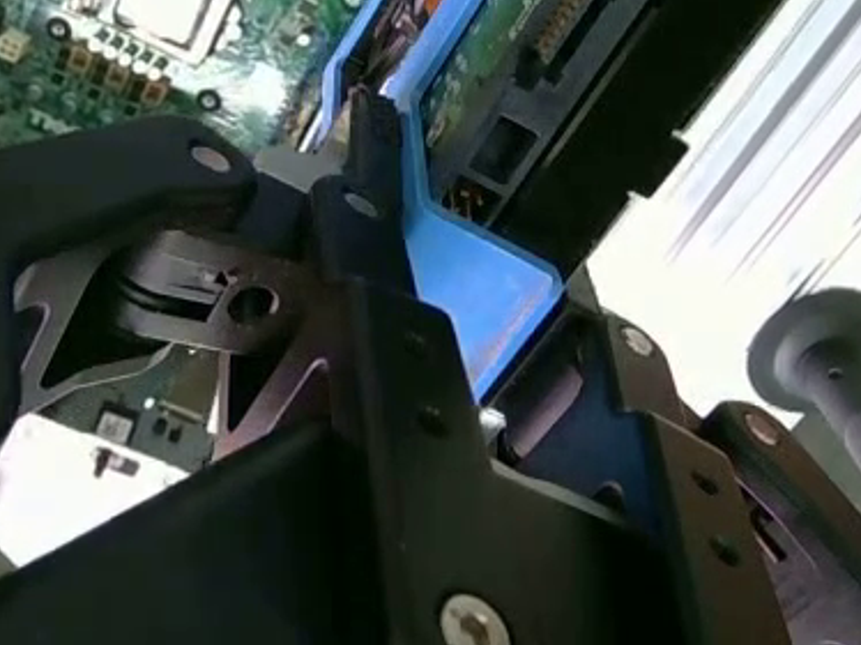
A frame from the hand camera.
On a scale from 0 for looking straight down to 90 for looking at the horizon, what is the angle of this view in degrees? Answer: 33
